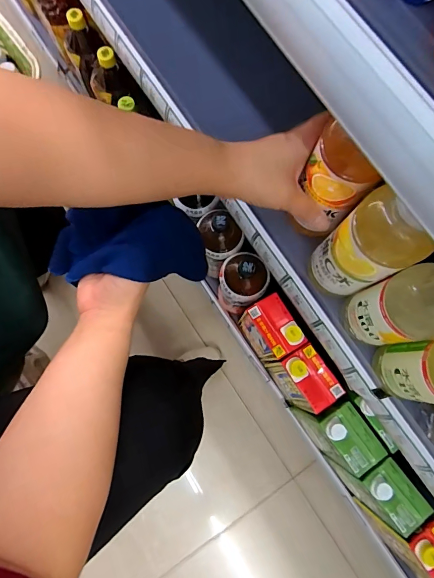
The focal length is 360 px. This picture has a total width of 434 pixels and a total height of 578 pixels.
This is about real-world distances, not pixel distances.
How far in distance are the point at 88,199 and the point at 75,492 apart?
8.91 inches

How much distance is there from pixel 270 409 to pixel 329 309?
0.50 m

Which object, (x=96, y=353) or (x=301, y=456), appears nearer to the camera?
(x=96, y=353)

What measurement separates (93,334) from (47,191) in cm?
13.0

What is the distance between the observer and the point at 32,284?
0.57 metres

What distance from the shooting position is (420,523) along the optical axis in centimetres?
51.0

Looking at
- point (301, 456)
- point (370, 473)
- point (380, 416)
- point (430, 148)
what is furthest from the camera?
point (301, 456)

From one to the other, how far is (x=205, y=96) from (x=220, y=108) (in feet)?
0.09

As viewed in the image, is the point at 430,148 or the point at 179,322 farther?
the point at 179,322

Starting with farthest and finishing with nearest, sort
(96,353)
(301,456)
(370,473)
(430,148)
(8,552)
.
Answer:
(301,456), (370,473), (96,353), (8,552), (430,148)

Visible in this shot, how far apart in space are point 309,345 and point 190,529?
53.3 cm

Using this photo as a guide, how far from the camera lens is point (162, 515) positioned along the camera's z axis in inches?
31.87

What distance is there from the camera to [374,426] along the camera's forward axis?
1.762ft

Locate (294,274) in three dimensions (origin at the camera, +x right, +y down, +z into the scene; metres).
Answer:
(0.093, -0.018, 0.431)

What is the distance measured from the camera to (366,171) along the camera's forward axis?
295 mm

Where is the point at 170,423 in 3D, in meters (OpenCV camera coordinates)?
(-0.049, 0.144, 0.389)

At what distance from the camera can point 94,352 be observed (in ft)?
1.06

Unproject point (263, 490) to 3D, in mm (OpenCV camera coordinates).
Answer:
(104, 450, 810)

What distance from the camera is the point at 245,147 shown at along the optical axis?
329 millimetres

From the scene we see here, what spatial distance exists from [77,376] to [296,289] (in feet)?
0.85

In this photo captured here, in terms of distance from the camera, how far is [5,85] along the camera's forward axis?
0.737ft

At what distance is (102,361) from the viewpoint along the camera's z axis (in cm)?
32.1

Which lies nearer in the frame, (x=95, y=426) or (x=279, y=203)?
(x=95, y=426)
